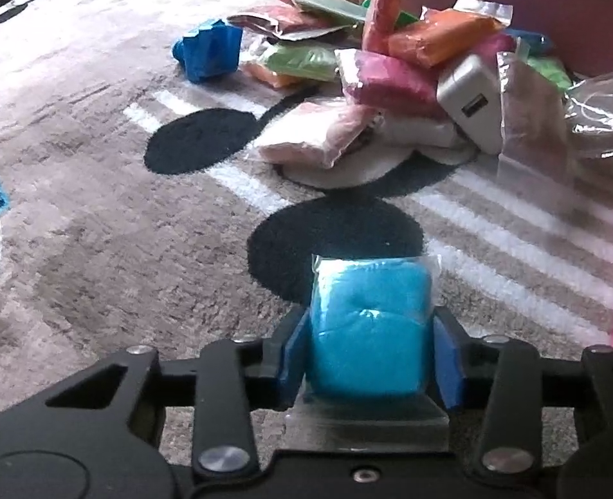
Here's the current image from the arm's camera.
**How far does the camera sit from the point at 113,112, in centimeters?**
27.5 centimeters

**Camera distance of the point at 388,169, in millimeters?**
215 millimeters

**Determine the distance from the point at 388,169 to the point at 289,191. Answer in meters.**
0.047 meters

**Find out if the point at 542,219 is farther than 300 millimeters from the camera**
no

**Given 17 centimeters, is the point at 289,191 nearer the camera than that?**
no

